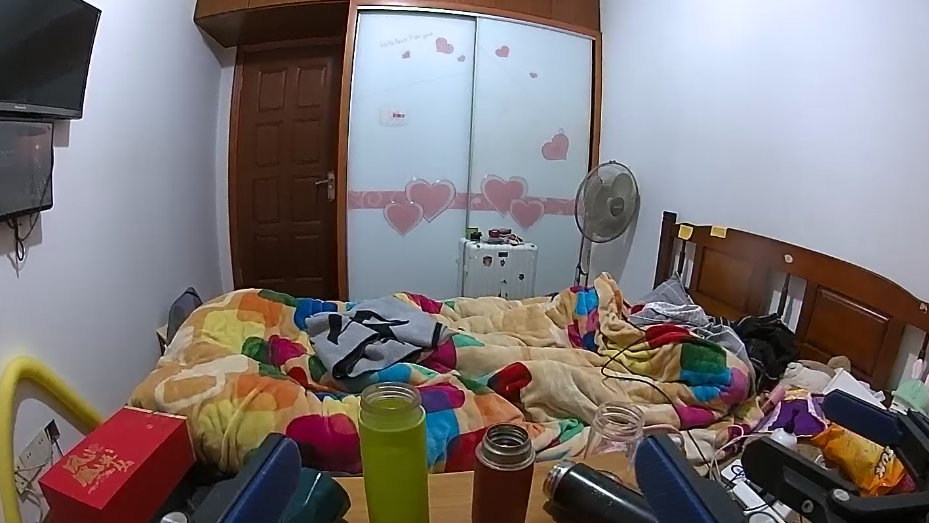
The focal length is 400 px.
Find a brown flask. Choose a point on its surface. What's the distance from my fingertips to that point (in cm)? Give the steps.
Where the fingertips would meet: at (468, 427), depth ≈ 13.1 cm
Brown flask: at (503, 481), depth ≈ 37.0 cm
Ahead = object depth - fingertip depth = 37.0 - 13.1 = 23.9 cm
Right of the fingertips ≈ 3.3 cm
Down from the fingertips ≈ 11.9 cm
Distance = sqrt(ahead^2 + right^2 + down^2) = sqrt(23.9^2 + 3.3^2 + 11.9^2) = 26.9 cm
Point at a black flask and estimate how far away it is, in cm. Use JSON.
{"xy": [613, 519], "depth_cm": 37.6}
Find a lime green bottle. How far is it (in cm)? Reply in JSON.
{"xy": [395, 468], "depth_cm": 34.0}
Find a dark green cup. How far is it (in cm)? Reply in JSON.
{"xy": [311, 512], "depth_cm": 35.5}
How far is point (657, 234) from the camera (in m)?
1.863
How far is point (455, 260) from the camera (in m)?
2.423
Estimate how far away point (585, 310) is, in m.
1.197
